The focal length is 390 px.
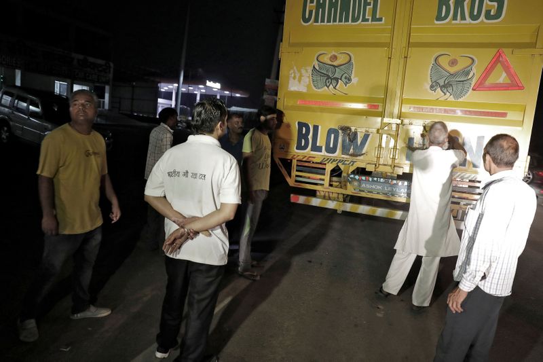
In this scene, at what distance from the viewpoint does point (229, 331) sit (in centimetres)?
321

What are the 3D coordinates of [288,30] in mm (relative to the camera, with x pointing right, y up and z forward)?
(267, 2322, 5969)

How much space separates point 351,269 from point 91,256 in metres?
3.02

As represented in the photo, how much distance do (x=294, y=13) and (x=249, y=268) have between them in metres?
3.90

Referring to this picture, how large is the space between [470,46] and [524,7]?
735 millimetres

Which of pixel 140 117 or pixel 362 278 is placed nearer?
pixel 362 278

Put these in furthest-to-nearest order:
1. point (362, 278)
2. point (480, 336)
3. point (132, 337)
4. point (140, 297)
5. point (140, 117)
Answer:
point (140, 117) → point (362, 278) → point (140, 297) → point (132, 337) → point (480, 336)

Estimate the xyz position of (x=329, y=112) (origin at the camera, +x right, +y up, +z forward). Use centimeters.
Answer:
(88, 103, 584)

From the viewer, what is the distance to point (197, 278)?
2.43 metres

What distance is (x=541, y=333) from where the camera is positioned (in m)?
3.60

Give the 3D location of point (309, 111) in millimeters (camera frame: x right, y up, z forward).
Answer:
(580, 1066, 5965)

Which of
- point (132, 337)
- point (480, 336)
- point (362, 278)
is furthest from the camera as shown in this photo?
point (362, 278)

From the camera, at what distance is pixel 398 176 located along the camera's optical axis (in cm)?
692

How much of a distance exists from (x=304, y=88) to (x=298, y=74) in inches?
9.4

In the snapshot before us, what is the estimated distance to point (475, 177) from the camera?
5.35m

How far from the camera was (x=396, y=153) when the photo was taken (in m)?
5.56

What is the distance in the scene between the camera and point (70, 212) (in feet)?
9.41

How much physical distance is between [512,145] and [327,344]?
2.03m

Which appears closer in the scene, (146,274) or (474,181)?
(146,274)

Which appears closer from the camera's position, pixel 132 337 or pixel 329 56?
pixel 132 337

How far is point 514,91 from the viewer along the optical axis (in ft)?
16.3

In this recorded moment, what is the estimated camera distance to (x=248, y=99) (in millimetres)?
51406

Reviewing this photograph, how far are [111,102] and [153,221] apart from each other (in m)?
28.5
